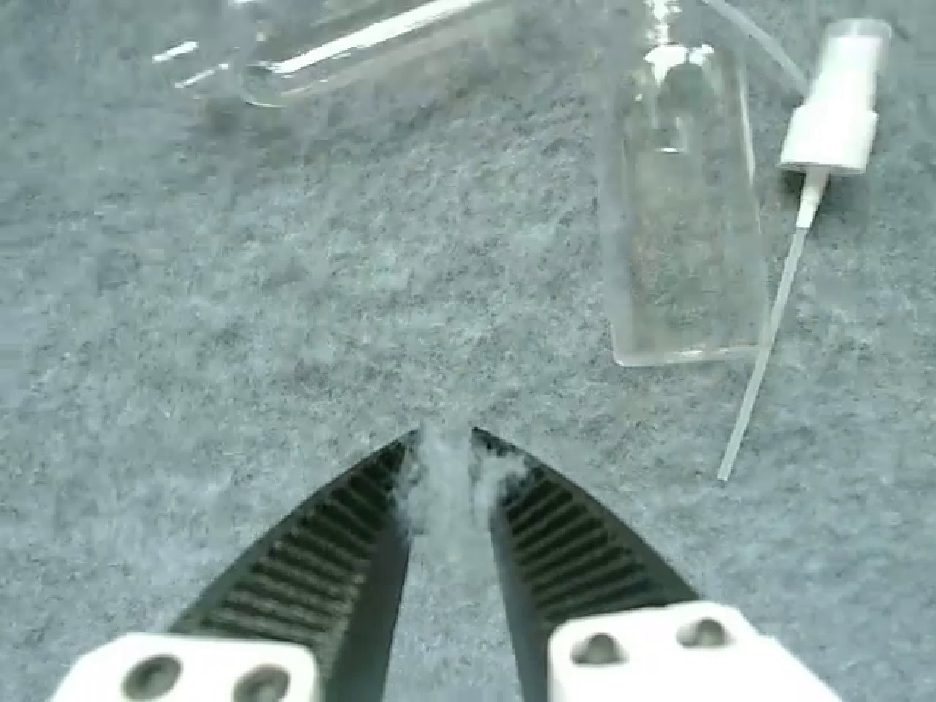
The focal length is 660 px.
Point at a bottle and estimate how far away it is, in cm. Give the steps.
Position in the image: (683, 249)
Endpoints: (600, 185), (752, 175)
Size in pixels = √((752 - 600)² + (185 - 175)²) = 152 px
Physical size ≈ 4.6 cm
Distance = focal length × physical size / size in pixels = 660 × 4.6 / 152 = 20.0 cm
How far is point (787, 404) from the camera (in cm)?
20.1
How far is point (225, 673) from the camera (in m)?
0.072
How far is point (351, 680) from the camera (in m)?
0.085
